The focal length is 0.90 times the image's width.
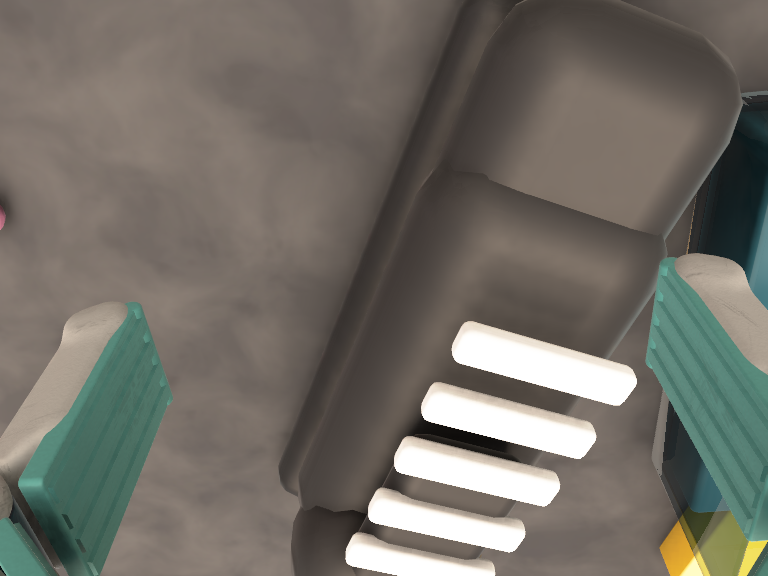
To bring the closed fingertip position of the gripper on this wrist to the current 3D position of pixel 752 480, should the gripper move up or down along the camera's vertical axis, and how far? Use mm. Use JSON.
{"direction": "down", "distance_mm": 20}

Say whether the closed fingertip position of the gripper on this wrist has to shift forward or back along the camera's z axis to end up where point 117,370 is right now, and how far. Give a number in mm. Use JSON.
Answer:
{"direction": "back", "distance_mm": 18}

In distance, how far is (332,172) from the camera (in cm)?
30.0

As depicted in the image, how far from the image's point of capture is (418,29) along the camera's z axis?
0.878 feet

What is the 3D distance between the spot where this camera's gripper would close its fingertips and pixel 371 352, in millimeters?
127

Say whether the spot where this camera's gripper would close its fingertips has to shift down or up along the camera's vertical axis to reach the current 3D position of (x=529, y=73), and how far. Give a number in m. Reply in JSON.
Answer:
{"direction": "up", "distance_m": 0.072}

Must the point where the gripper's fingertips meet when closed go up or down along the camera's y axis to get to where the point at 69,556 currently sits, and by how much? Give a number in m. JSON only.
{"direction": "down", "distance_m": 0.032}

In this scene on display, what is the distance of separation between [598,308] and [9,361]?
29.2 cm

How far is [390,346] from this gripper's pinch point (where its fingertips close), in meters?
0.119

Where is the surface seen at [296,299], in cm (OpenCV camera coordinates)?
(-4.2, 0.6, 33.6)

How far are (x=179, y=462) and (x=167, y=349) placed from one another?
0.272 ft

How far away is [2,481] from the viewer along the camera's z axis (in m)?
0.095

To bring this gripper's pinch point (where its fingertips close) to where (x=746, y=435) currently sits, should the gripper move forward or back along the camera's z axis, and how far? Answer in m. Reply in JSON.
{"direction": "back", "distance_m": 0.036}

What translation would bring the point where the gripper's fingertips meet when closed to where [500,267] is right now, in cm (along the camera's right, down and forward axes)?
(3.4, -1.5, 8.9)

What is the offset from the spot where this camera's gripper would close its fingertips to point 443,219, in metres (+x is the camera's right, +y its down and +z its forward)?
(0.016, -0.031, 0.092)

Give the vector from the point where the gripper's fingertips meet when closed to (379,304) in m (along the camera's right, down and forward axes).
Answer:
(-0.005, -0.002, 0.124)

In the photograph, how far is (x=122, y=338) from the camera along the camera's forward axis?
12.3cm

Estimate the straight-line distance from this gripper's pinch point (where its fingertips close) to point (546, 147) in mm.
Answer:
104

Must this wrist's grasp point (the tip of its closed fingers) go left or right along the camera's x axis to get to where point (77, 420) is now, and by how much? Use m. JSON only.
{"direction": "left", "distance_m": 0.050}

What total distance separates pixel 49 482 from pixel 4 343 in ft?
0.952
